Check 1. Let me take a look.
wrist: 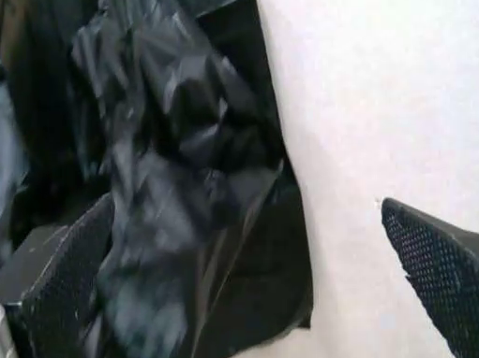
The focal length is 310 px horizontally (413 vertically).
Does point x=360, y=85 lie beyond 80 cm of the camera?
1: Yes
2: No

2

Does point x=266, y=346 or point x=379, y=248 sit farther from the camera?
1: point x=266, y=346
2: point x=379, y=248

1

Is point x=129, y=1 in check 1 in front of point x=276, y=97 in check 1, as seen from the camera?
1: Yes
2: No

1

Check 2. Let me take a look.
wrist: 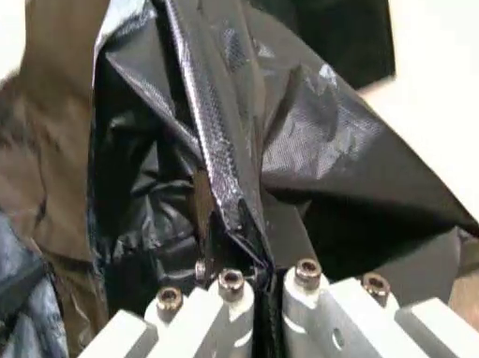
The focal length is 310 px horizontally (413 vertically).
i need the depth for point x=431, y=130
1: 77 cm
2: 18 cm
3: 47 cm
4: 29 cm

3

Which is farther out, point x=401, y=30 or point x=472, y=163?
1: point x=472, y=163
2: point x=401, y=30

1

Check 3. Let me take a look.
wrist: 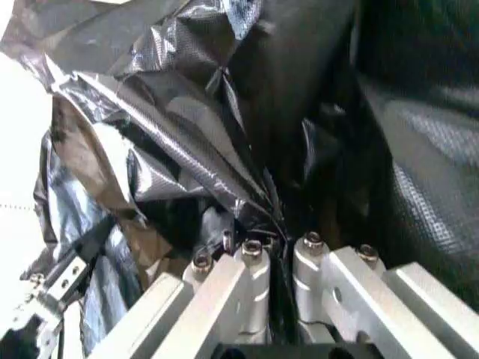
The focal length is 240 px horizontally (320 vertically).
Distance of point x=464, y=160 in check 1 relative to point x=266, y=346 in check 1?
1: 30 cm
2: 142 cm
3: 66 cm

1

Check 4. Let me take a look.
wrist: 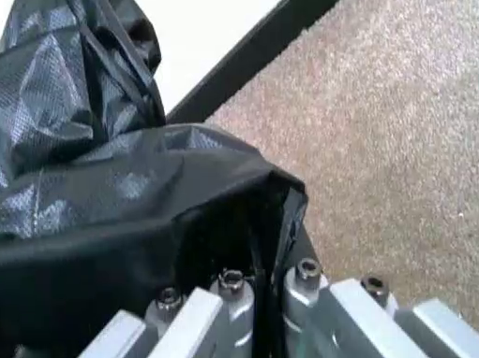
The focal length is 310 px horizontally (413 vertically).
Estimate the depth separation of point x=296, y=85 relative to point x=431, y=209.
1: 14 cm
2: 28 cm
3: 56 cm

1

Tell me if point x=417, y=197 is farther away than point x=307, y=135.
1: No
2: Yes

1

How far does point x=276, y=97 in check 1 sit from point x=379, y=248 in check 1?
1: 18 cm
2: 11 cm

1

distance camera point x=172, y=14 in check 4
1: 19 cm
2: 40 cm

2

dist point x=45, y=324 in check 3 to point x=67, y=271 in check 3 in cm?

3 cm

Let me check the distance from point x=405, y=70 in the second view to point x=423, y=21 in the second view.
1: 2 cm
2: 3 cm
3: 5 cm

3

